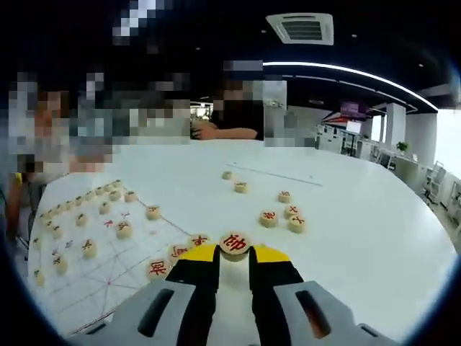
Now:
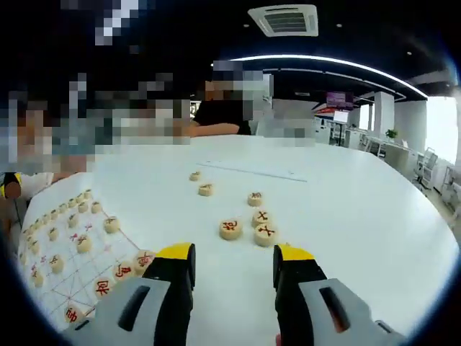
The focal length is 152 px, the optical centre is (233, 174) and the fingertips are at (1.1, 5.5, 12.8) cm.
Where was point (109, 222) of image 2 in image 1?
[153, 210]
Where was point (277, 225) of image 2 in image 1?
[305, 217]
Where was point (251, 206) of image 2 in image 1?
[281, 202]
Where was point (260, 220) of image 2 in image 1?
[292, 212]
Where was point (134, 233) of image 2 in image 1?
[180, 221]
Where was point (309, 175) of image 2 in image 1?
[326, 181]
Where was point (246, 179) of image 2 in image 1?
[273, 181]
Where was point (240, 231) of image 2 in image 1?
[277, 220]
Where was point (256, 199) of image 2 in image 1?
[285, 196]
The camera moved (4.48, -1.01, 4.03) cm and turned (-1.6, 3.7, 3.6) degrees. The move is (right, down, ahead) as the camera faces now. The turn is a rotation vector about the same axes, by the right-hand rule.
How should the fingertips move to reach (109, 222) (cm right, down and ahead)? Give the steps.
In image 1: (153, 210)
Lens distortion: too large to triangulate
Depth ≈ 15.3 cm
Right of the camera ≈ -17.4 cm
Down from the camera ≈ 6.8 cm
From the fingertips = (right, down, depth) - fingertips = (-17.4, 6.8, 15.3) - (1.1, 5.5, 12.8) = (-18.5, 1.3, 2.5) cm
Would the fingertips close on that exact spot? no
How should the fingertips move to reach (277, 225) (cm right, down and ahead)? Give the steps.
In image 1: (305, 217)
Lens distortion: too large to triangulate
Depth ≈ 18.0 cm
Right of the camera ≈ 5.6 cm
Down from the camera ≈ 6.6 cm
From the fingertips = (right, down, depth) - fingertips = (5.6, 6.6, 18.0) - (1.1, 5.5, 12.8) = (4.5, 1.1, 5.2) cm
Would the fingertips close on that exact spot? no
